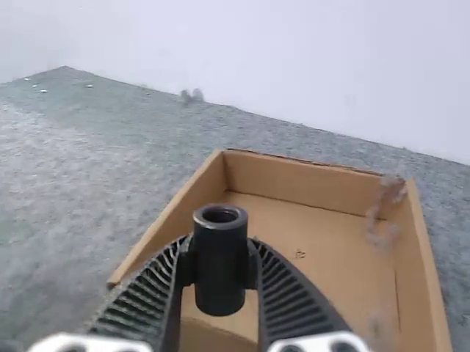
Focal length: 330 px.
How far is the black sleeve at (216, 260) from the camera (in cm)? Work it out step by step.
Actual size ≈ 1.9 cm
Endpoints: (194, 260), (249, 260)
Size in pixels = 249 - 194 = 55 px
Distance from the camera = focal length × actual size / size in pixels = 330 × 1.9 / 55 = 11.4 cm
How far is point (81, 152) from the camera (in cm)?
38.1
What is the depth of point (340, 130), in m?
0.453
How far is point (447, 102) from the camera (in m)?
0.377
